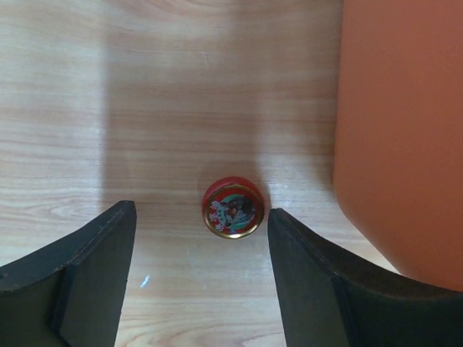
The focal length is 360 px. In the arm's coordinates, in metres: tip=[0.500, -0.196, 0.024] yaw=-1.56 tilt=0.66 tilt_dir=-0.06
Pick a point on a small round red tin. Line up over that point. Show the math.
Small round red tin: pixel (233, 207)
Going straight down, the gripper lands at: (200, 213)
Offset right in the picture ≈ 0.013 m
Offset up in the picture ≈ 0.003 m
Picture right, in the arm's axes = (cos(yaw), sin(yaw)) = (cos(-1.56), sin(-1.56)) = (0.011, -1.000)
Picture up, in the arm's axes = (-sin(yaw), cos(yaw)) = (1.000, 0.011)
Move = offset right * picture right + offset up * picture up = 0.013 * (0.011, -1.000) + 0.003 * (1.000, 0.011) = (0.003, -0.013) m
Target = tip + move = (0.500, -0.196) + (0.003, -0.013) = (0.503, -0.209) m
Length of the move = sqrt(0.003^2 + (-0.013)^2) = 0.013 m
Lined up already (within 0.02 m)? 0.013 < 0.02, so yes
